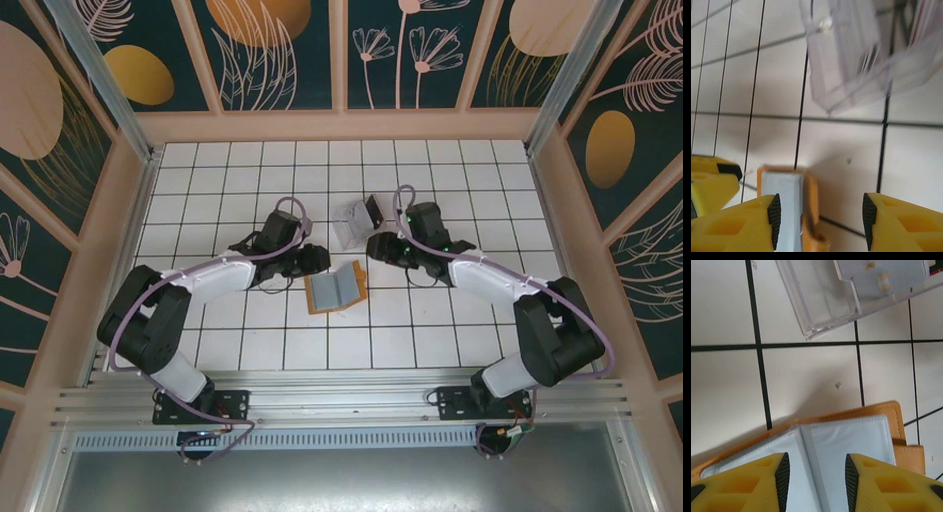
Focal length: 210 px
Operator: Depth estimate for pixel (764, 388), please. Report lengths in centimetres.
Robot: Its depth is about 14.7 cm.
Operator: Report the depth value at pixel (933, 361). Report lengths in centimetres.
Robot: Close to 29.5 cm.
Operator: How much is the distance from pixel (729, 457) to pixel (764, 388) in centimetres?
Robot: 5.0 cm or so.
Operator: Which lies at a shorter distance from the camera: pixel (934, 477) or pixel (729, 457)?
Robot: pixel (729, 457)
